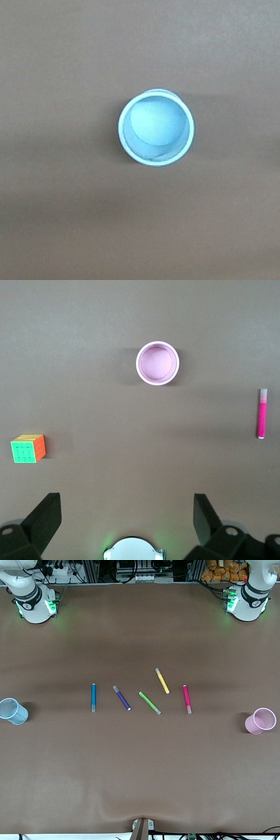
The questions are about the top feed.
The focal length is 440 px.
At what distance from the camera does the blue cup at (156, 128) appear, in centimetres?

60.2 centimetres.

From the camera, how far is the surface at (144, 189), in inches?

24.8 inches.

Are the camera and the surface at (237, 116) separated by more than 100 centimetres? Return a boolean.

False

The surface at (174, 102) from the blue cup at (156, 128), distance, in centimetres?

4.5 centimetres.

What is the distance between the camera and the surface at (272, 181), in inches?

24.2 inches.

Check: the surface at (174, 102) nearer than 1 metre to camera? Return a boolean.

True

